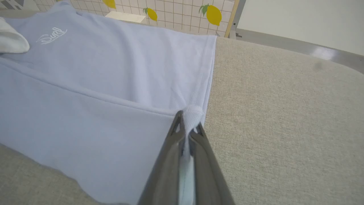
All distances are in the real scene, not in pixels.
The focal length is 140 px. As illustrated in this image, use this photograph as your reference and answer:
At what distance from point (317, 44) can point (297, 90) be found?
38.16 inches

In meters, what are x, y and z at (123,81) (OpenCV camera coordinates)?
(-0.083, -0.029, 0.201)

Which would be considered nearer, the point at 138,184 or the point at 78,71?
the point at 138,184

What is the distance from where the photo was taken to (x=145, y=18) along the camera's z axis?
31.17 inches

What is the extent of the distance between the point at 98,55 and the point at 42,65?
0.081 m

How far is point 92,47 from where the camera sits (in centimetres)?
24.3

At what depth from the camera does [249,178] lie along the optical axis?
0.142 metres

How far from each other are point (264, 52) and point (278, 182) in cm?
24.0

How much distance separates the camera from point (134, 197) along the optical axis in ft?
0.416

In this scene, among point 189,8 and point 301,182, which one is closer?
point 301,182

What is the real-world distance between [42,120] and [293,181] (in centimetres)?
28.3

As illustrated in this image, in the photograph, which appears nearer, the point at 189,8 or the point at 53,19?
the point at 53,19

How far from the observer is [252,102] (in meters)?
0.196

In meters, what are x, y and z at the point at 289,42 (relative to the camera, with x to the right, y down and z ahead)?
(0.686, -0.378, 0.875)

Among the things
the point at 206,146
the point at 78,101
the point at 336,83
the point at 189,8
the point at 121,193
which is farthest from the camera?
the point at 189,8

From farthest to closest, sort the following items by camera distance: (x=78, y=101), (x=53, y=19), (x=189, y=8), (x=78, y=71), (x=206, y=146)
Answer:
(x=189, y=8) → (x=53, y=19) → (x=78, y=71) → (x=78, y=101) → (x=206, y=146)

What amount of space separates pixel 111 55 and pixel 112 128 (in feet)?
0.450

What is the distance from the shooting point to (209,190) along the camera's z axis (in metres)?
0.055

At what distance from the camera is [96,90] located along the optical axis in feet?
0.609

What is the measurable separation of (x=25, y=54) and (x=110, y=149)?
0.245m

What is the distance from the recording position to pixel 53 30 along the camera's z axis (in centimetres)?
26.5

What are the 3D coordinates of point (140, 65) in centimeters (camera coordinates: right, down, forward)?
(-6.5, -5.8, 22.1)

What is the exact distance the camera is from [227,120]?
0.178 m
